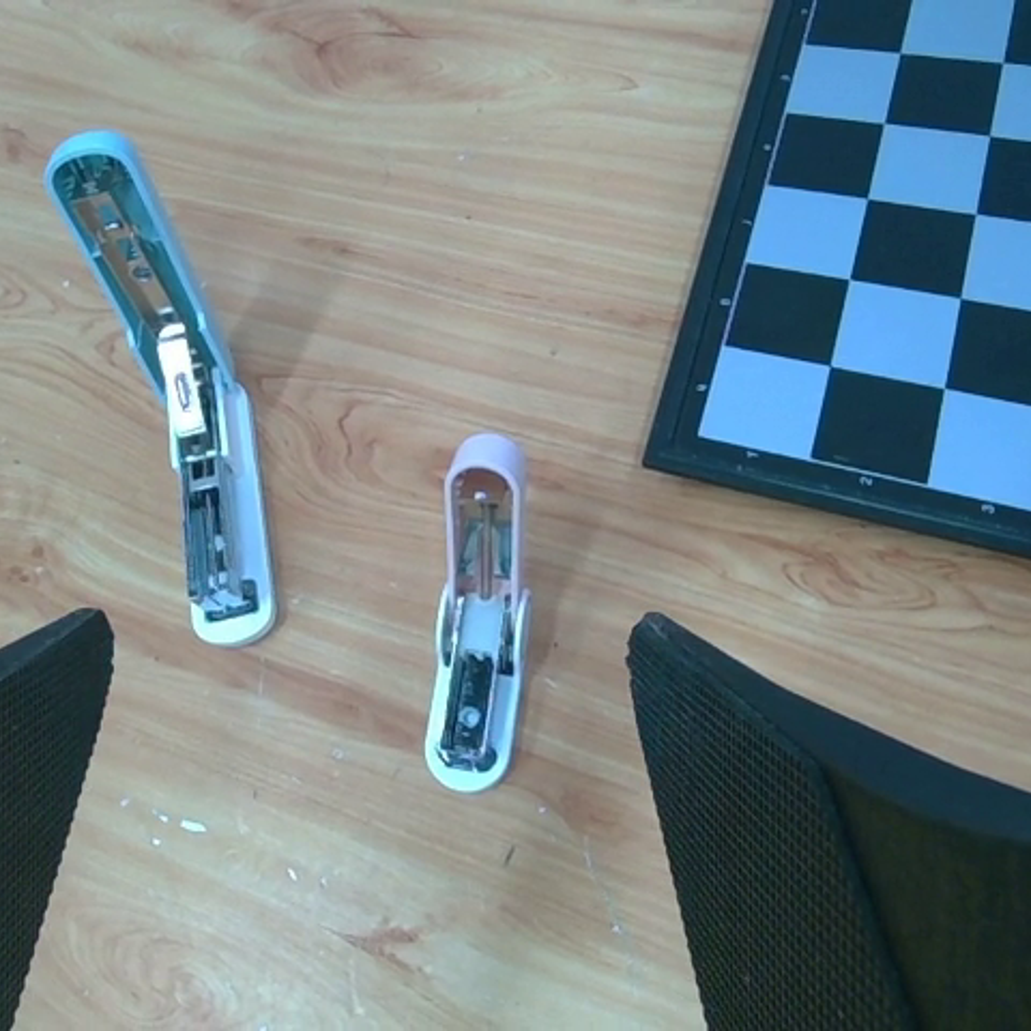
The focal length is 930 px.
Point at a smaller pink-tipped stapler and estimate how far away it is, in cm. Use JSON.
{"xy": [477, 681], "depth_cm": 29.5}
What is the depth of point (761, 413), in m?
0.307
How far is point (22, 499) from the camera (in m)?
0.370
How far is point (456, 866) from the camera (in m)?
0.289
